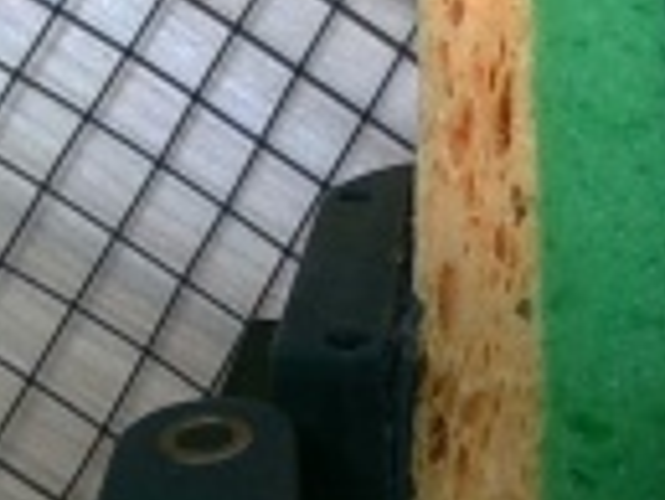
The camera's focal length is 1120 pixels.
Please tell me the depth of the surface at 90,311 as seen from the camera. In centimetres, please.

18.2 cm

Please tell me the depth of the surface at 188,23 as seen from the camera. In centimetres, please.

18.4 cm

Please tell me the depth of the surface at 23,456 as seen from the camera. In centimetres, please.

18.1 cm

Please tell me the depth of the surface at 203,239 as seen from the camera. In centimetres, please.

18.1 cm

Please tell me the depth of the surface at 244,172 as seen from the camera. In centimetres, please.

18.1 cm

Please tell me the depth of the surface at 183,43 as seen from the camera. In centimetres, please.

18.3 cm

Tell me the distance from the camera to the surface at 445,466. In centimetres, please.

7.6 cm

